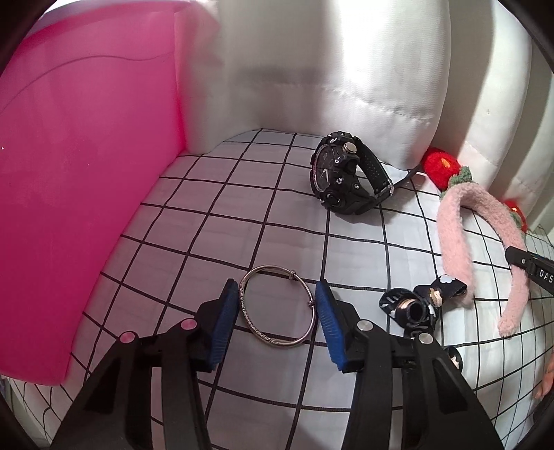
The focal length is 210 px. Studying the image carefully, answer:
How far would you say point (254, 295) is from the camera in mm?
133

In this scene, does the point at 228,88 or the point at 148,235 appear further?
the point at 228,88

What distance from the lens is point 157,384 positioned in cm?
9.2

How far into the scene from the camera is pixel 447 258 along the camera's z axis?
12.6cm

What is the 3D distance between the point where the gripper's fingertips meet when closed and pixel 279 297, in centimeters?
0.8

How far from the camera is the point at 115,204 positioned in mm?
134

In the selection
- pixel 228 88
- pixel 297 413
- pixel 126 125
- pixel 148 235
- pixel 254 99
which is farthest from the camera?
pixel 254 99

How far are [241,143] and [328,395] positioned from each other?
253 mm

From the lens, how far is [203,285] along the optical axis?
5.35 inches

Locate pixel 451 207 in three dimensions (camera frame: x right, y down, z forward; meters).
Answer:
(0.156, -0.022, 0.141)

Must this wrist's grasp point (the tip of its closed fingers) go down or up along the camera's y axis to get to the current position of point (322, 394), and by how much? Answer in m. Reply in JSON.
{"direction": "down", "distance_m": 0.060}

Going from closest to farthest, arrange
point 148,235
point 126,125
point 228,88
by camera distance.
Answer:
point 126,125
point 148,235
point 228,88

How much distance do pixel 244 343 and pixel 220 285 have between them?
0.04 meters

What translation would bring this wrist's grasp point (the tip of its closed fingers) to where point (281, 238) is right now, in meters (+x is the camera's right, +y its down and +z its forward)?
(0.004, -0.030, 0.027)

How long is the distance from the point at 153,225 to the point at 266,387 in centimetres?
15.5

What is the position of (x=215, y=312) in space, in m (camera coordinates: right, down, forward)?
(-0.027, 0.036, 0.087)

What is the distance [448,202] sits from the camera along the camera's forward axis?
14.6 cm

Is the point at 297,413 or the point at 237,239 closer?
the point at 297,413

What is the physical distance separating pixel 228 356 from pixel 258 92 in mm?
268

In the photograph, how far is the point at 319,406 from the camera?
0.09 meters

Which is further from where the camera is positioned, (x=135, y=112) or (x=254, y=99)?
(x=254, y=99)

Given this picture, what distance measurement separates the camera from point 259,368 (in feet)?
0.35

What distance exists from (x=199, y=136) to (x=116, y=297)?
18.4 cm

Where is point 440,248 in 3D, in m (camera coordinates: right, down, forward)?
(0.141, 0.014, 0.143)

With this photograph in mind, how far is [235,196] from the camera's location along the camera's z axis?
182mm

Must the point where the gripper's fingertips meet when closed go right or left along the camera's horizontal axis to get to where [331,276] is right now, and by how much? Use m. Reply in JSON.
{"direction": "right", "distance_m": 0.038}

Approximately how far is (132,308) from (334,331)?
13.8 centimetres
